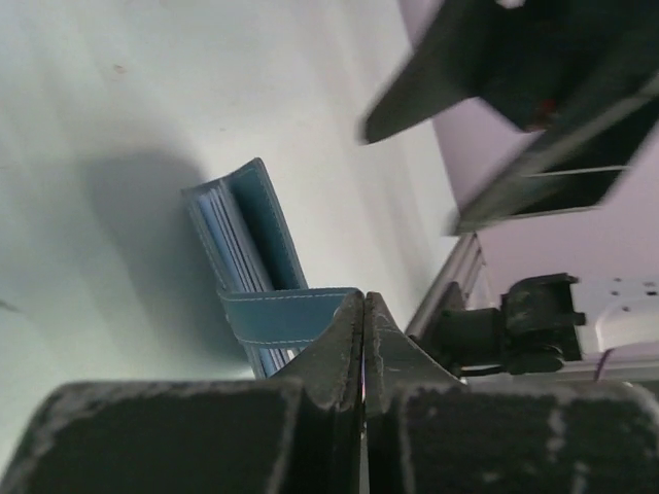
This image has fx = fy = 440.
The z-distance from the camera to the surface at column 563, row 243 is 70 centimeters.
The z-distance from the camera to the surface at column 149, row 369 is 19 centimeters.
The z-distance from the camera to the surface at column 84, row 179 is 19 centimeters.
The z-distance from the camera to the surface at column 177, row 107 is 24 centimeters.
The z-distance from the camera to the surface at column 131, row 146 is 21 centimeters.
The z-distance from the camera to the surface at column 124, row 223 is 20 centimeters.
